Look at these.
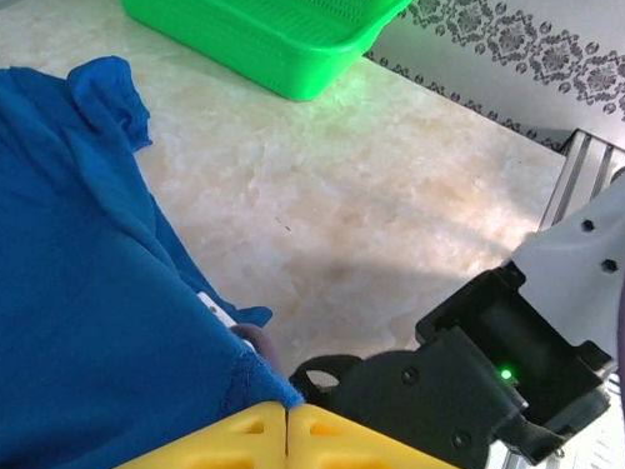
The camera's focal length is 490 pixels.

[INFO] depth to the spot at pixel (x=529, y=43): 64.5 cm
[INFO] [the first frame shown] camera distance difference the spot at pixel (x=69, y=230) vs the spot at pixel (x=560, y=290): 20.4 cm
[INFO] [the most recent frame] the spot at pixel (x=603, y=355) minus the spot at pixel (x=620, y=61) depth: -39.3 cm
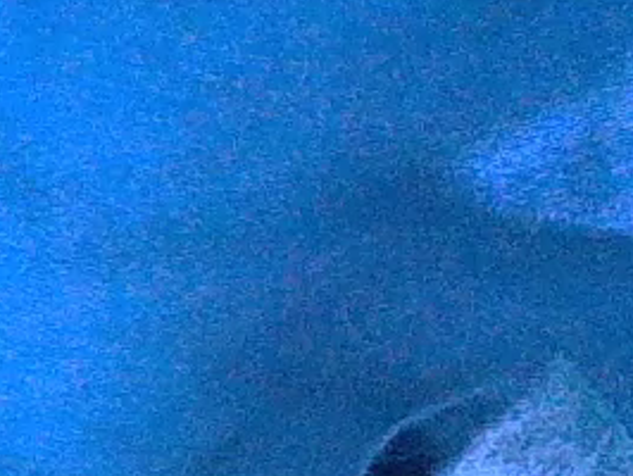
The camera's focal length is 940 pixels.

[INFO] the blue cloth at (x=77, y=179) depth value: 15.1 cm
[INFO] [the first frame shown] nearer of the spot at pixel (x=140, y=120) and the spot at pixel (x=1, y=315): The spot at pixel (x=1, y=315)
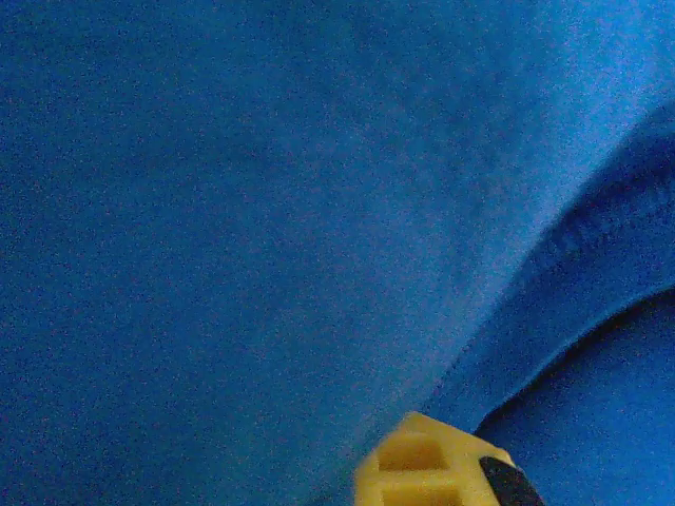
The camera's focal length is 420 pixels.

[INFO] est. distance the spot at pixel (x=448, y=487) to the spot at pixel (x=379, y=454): 1.4 cm
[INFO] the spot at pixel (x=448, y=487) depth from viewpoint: 5.8 cm
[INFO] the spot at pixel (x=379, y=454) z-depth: 6.8 cm
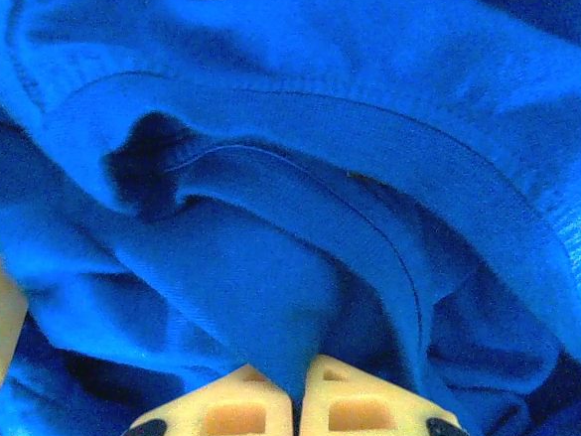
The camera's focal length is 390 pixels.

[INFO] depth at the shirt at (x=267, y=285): 8.3 cm
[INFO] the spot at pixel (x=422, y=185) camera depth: 7.8 cm
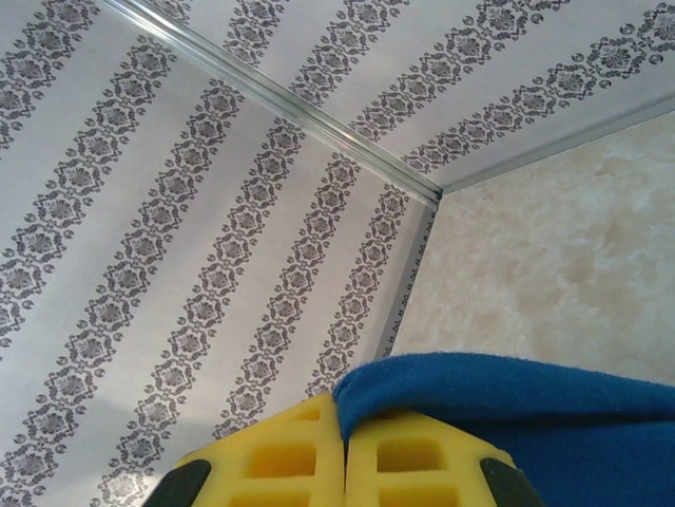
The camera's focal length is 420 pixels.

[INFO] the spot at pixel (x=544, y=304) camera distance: 52.2 cm
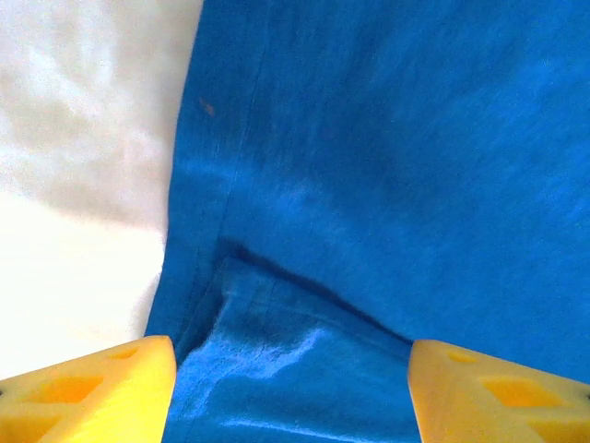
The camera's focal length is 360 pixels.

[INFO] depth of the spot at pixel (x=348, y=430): 14.6 cm
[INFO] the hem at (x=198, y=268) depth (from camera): 12.1 cm
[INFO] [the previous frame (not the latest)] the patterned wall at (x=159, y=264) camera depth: 70.0 cm
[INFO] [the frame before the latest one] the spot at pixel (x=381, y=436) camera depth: 7.0 cm
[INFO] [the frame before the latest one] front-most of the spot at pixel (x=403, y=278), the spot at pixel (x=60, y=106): The spot at pixel (x=60, y=106)
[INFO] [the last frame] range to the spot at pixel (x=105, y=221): 11.7 cm
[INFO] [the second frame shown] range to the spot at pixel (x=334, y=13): 13.3 cm
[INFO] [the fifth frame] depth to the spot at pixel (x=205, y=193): 74.3 cm
